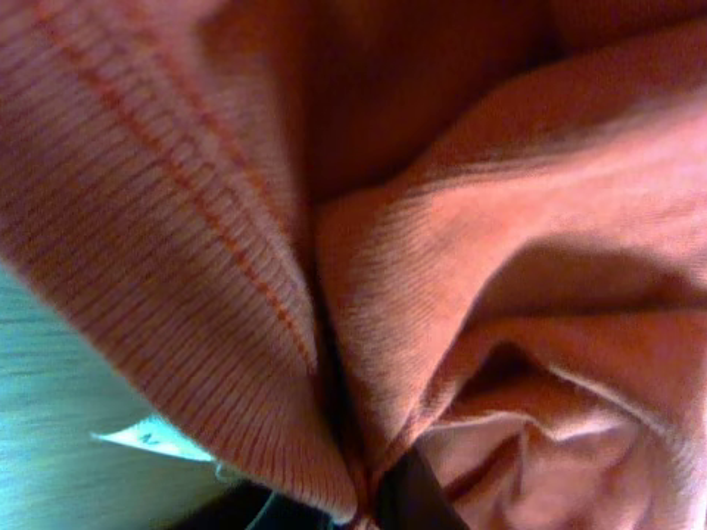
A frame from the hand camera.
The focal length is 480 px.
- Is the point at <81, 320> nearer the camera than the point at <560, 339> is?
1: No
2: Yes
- 2
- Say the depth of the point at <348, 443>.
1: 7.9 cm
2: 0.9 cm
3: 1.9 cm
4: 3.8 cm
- 1
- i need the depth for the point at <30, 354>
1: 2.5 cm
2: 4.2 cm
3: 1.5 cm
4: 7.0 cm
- 4
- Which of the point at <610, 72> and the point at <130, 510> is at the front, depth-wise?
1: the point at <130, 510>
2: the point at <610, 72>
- 2
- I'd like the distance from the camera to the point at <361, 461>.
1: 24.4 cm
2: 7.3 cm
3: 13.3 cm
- 2
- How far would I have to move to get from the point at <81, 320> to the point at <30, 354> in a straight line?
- 1.4 cm.
